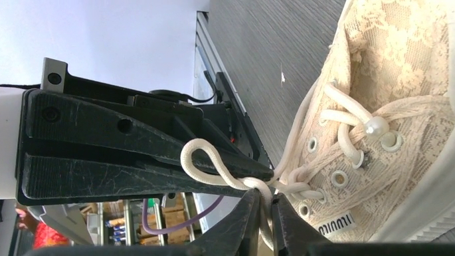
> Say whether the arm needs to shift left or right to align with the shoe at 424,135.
Right.
